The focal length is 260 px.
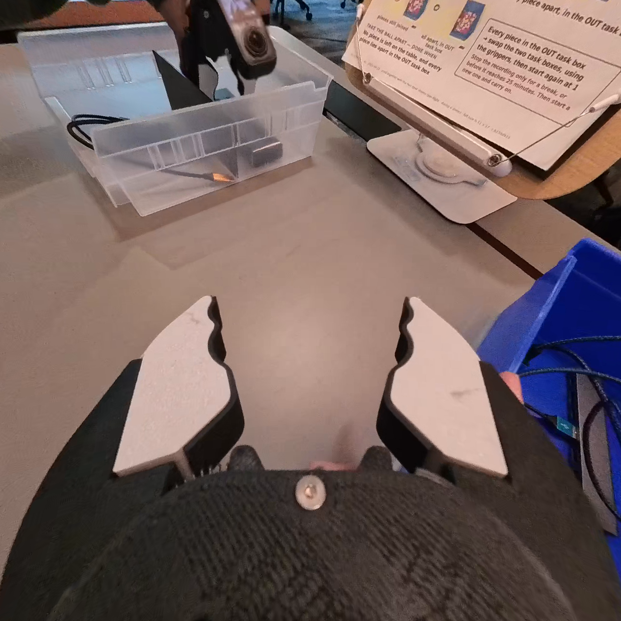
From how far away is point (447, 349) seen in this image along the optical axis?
91 mm

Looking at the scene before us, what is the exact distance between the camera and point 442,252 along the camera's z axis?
13.41 inches

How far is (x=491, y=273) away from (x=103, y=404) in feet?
1.295

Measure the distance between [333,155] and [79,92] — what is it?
34.6cm

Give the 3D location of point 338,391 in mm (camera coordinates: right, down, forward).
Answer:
(26, 73, 235)

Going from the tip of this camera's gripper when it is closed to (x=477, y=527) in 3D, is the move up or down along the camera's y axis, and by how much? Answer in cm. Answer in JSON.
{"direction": "down", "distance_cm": 4.6}

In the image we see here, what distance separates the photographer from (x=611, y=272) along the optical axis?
0.220 m

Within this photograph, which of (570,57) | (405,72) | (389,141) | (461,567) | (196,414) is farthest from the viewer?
(389,141)

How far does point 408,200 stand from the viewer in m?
0.387

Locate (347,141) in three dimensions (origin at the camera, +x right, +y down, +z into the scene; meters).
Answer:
(0.063, -0.290, 0.447)

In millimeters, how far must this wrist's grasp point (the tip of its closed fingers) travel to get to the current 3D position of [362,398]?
133

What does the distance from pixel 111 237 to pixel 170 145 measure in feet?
0.391

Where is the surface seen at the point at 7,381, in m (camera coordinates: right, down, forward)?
(-0.241, 0.056, 0.207)

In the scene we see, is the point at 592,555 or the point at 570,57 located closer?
the point at 592,555

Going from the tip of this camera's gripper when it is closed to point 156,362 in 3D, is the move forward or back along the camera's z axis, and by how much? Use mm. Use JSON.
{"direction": "back", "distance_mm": 60}

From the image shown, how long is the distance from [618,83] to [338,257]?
0.274 meters

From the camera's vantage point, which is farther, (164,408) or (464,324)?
(464,324)

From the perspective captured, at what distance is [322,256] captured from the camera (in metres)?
0.313

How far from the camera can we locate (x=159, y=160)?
10.62 inches

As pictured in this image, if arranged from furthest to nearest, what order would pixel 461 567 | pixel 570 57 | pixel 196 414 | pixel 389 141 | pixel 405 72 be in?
pixel 389 141, pixel 405 72, pixel 570 57, pixel 196 414, pixel 461 567

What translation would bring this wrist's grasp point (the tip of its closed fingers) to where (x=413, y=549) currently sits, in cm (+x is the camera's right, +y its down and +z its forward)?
(1.7, 4.7, -10.1)

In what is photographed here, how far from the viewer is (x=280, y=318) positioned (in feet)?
0.868

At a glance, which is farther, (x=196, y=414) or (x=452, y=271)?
(x=452, y=271)

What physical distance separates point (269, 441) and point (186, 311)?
5.75 inches

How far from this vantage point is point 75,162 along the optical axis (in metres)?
0.340

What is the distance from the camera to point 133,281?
0.868 ft

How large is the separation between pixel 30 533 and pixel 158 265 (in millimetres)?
271
